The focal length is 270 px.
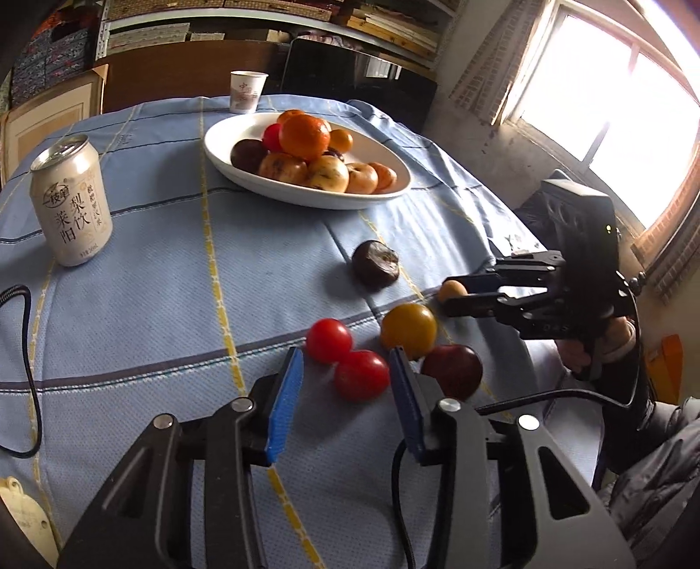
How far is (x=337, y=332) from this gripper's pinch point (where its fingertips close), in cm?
2.3

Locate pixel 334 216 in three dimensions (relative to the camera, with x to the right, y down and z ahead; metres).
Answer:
(-0.012, -0.071, 0.260)

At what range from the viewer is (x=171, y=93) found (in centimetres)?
75.9

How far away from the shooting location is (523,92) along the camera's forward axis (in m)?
1.01

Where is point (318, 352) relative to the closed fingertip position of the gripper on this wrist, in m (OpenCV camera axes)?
(-0.015, 0.001, 0.017)

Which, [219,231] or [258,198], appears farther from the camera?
[258,198]

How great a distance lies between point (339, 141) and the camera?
328 mm

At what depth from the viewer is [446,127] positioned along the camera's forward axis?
1.43 m

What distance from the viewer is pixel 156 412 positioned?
10.6cm

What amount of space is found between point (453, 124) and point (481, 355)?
171.3 centimetres

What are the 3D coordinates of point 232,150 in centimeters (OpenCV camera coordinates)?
(-11.4, -13.9, 22.9)

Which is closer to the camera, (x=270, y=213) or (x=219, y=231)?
(x=219, y=231)

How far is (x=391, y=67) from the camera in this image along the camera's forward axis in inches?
43.24

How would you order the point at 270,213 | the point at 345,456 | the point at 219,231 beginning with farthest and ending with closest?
the point at 270,213
the point at 219,231
the point at 345,456

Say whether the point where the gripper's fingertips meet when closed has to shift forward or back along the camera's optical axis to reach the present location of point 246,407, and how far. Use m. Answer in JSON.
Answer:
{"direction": "back", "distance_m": 0.056}

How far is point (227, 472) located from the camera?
49mm

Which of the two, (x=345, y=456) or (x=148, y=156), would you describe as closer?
(x=345, y=456)

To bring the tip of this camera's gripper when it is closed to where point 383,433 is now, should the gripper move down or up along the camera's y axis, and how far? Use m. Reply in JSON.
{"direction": "down", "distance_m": 0.049}

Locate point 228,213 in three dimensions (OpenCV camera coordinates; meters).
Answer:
(-0.104, -0.066, 0.216)

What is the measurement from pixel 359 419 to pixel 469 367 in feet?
0.23

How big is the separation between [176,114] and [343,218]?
0.42 metres

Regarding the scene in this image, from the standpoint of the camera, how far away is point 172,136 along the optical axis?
0.29 metres

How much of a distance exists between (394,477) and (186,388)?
0.409 feet

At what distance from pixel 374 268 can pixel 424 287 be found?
0.206 ft

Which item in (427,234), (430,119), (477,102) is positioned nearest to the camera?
(427,234)

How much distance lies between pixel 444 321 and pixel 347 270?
0.301 ft

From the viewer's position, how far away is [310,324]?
17.6 centimetres
